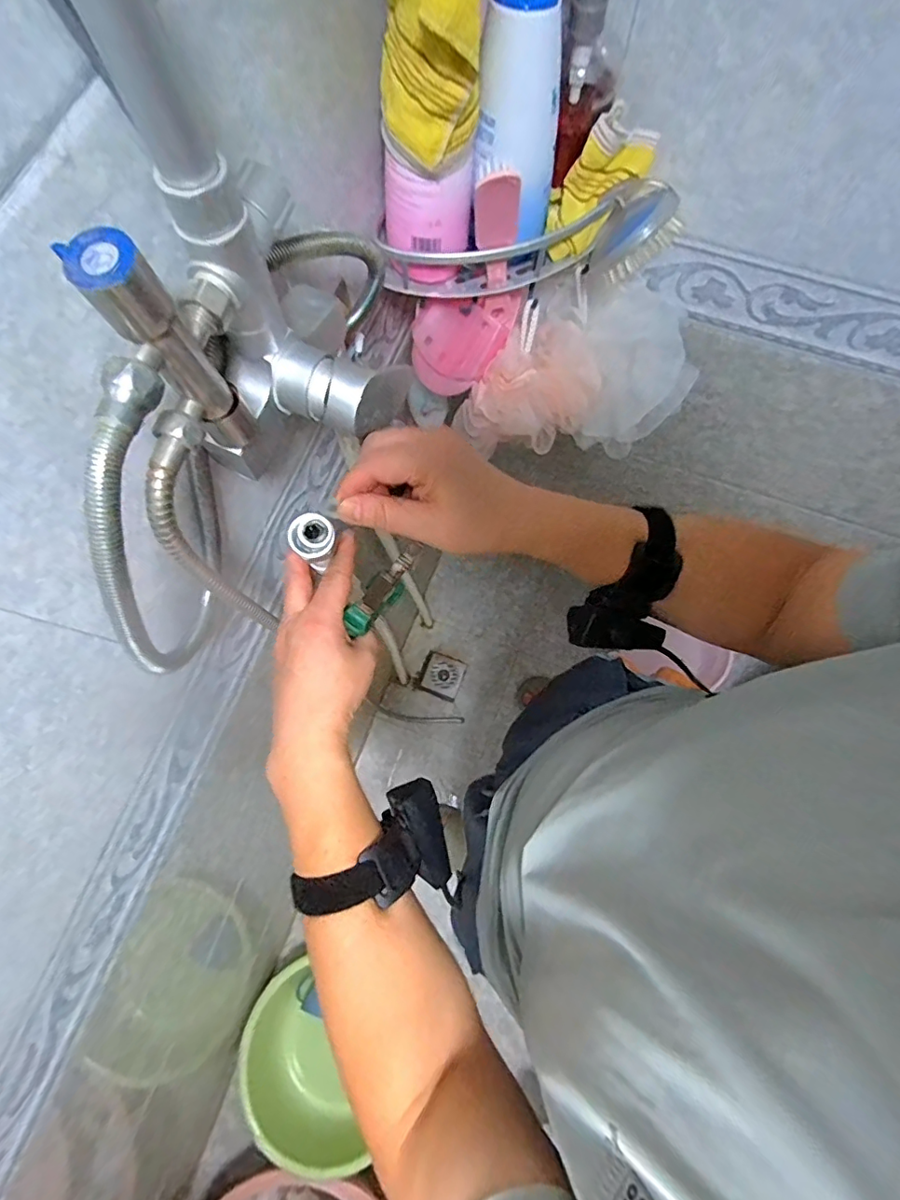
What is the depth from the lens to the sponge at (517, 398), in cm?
57.0
